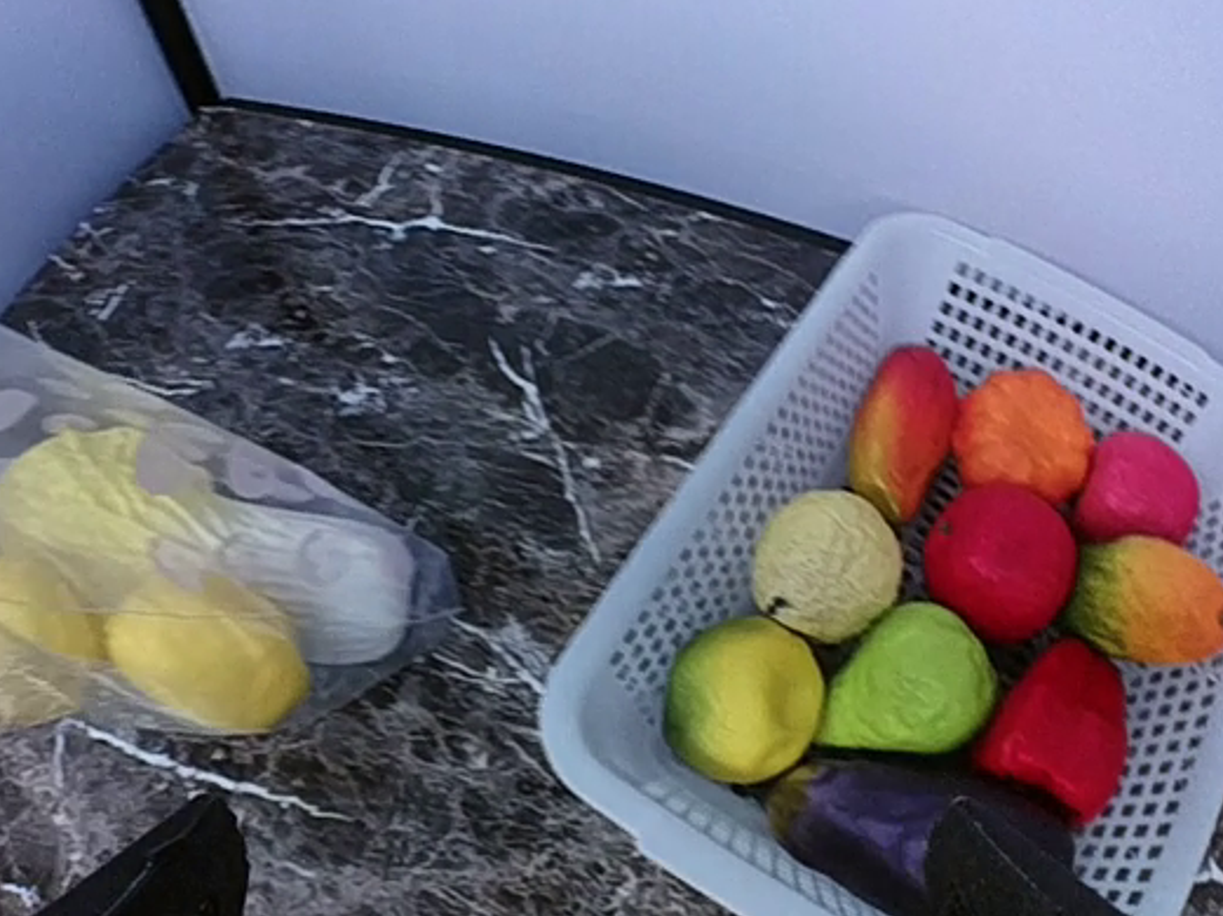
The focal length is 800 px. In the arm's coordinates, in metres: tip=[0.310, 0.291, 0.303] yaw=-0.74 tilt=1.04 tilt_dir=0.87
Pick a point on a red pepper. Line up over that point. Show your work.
Red pepper: pixel (1057, 738)
Going straight down, the gripper lands at: (630, 908)
Gap right in the picture ≈ 0.184 m
Gap up in the picture ≈ 0.049 m
Picture right, in the arm's axes = (cos(yaw), sin(yaw)) = (cos(-0.74), sin(-0.74)) = (0.738, -0.674)
Picture up, in the arm's axes = (-sin(yaw), cos(yaw)) = (0.674, 0.738)
Move = gap right × picture right + gap up × picture up = 0.184 × (0.738, -0.674) + 0.049 × (0.674, 0.738) = (0.169, -0.088) m
Goal = tip + move = (0.310, 0.291) + (0.169, -0.088) = (0.479, 0.203) m
Distance to move = √(0.169² + (-0.088)²) = 0.191 m
Lined up already (within 0.02 m)? 0.191 ≥ 0.02, so no
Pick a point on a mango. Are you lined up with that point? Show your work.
Mango: pixel (904, 421)
Going straight down, the gripper lands at: (630, 908)
Gap right in the picture ≈ 0.150 m
Gap up in the picture ≈ 0.226 m
Picture right, in the arm's axes = (cos(yaw), sin(yaw)) = (cos(-0.74), sin(-0.74)) = (0.738, -0.674)
Picture up, in the arm's axes = (-sin(yaw), cos(yaw)) = (0.674, 0.738)
Move = gap right × picture right + gap up × picture up = 0.150 × (0.738, -0.674) + 0.226 × (0.674, 0.738) = (0.263, 0.066) m
Goal = tip + move = (0.310, 0.291) + (0.263, 0.066) = (0.573, 0.357) m
Distance to move = √(0.263² + 0.066²) = 0.271 m
Lined up (within 0.02 m)? 0.271 ≥ 0.02, so no
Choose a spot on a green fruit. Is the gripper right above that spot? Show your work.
Green fruit: pixel (916, 691)
Going straight down, the gripper lands at: (630, 908)
Gap right in the picture ≈ 0.124 m
Gap up in the picture ≈ 0.079 m
Picture right, in the arm's axes = (cos(yaw), sin(yaw)) = (cos(-0.74), sin(-0.74)) = (0.738, -0.674)
Picture up, in the arm's axes = (-sin(yaw), cos(yaw)) = (0.674, 0.738)
Move = gap right × picture right + gap up × picture up = 0.124 × (0.738, -0.674) + 0.079 × (0.674, 0.738) = (0.145, -0.025) m
Goal = tip + move = (0.310, 0.291) + (0.145, -0.025) = (0.455, 0.266) m
Distance to move = √(0.145² + (-0.025)²) = 0.147 m
Lined up (within 0.02 m)? 0.147 ≥ 0.02, so no
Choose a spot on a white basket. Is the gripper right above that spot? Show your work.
White basket: pixel (921, 280)
Going straight down, the gripper lands at: (630, 908)
Gap right in the picture ≈ 0.172 m
Gap up in the picture ≈ 0.301 m
Picture right, in the arm's axes = (cos(yaw), sin(yaw)) = (cos(-0.74), sin(-0.74)) = (0.738, -0.674)
Picture up, in the arm's axes = (-sin(yaw), cos(yaw)) = (0.674, 0.738)
Move = gap right × picture right + gap up × picture up = 0.172 × (0.738, -0.674) + 0.301 × (0.674, 0.738) = (0.330, 0.106) m
Goal = tip + move = (0.310, 0.291) + (0.330, 0.106) = (0.640, 0.397) m
Distance to move = √(0.330² + 0.106²) = 0.347 m
Lined up (within 0.02 m)? 0.347 ≥ 0.02, so no
